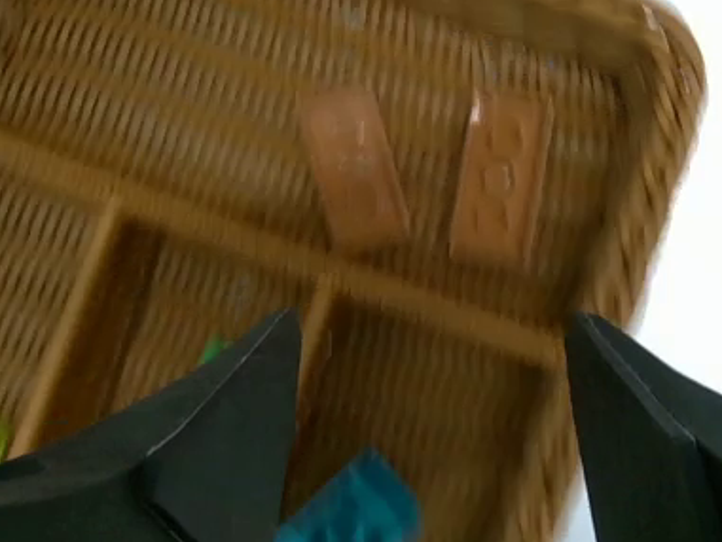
Estimate the extra distance from the camera to point [93, 404] compared with point [556, 520]. Point [93, 404] is 72 mm farther back.
How far away from the viewer does point [306, 366] sit? 268 mm.
Depth reading at point [679, 182]? Looks like 239 mm.
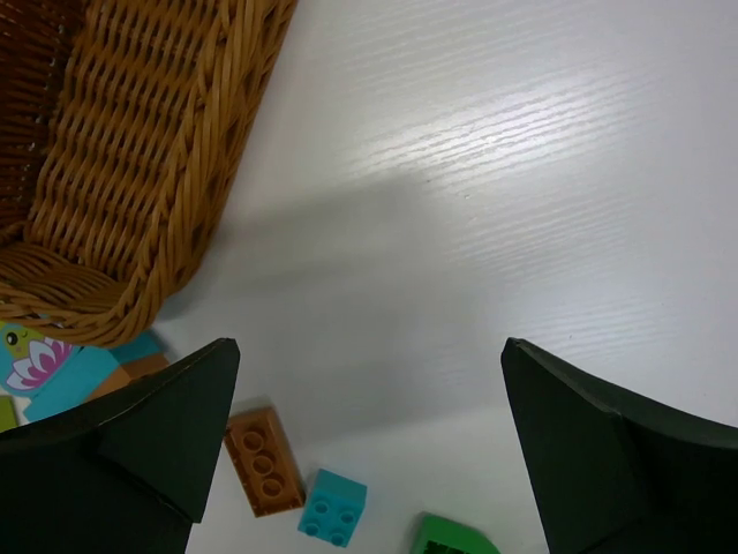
How far away from the viewer does point [709, 402] sit? 254 mm.
Depth reading at point [114, 164]? Looks like 238 mm.
